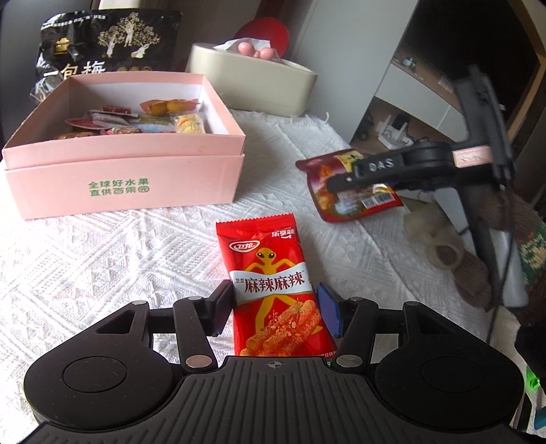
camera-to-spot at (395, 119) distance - 152 cm
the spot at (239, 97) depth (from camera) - 39 cm
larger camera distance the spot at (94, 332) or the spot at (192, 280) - The spot at (192, 280)
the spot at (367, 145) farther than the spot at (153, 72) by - 111 cm
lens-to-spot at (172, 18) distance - 27 cm
